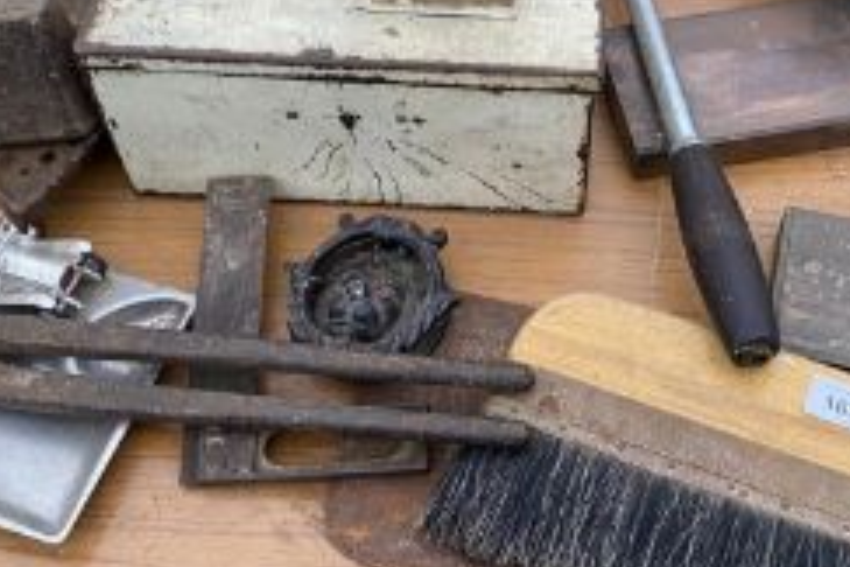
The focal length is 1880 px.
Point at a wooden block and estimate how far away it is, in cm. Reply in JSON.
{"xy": [771, 78], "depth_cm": 115.6}
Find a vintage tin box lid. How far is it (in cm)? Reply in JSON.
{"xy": [302, 8], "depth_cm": 103.5}
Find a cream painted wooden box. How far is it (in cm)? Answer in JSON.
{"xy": [337, 64], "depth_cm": 101.8}
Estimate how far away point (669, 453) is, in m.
1.01
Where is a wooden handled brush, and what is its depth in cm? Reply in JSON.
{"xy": [711, 498], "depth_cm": 99.9}
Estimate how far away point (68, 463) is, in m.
1.01
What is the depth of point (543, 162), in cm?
108.1
